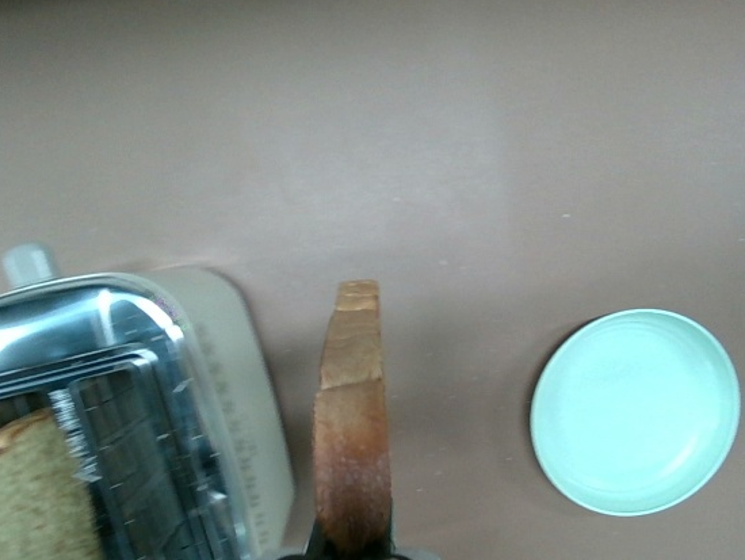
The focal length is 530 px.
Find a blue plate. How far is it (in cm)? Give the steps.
Position in the image: (637, 402)
Edge pixels: (559, 489), (712, 335)
Span in the image = √((712 - 559)² + (489 - 335)²) = 217 px
Physical span ≈ 20.0 cm
Depth = focal length · physical span / span in the image = 530 · 20.0 / 217 = 48.8 cm
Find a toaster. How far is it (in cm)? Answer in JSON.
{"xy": [146, 368], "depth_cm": 29.5}
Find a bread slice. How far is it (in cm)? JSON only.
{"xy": [23, 534], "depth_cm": 28.3}
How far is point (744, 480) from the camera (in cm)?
52.5
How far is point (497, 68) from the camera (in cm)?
46.0
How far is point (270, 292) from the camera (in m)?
0.474
